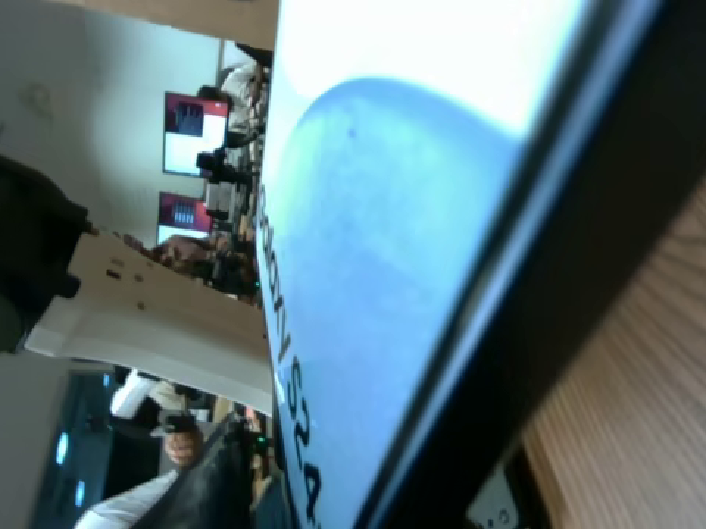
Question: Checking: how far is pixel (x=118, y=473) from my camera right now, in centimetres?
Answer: 388.6 cm.

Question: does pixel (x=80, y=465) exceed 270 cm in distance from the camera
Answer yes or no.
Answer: Yes.

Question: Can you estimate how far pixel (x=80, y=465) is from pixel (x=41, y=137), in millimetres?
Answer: 2926 mm.

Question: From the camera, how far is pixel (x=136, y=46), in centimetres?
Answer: 356.7 cm.

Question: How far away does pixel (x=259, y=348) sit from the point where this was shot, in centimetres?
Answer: 30.0 cm.

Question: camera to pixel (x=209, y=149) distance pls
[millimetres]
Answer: 3148 mm.

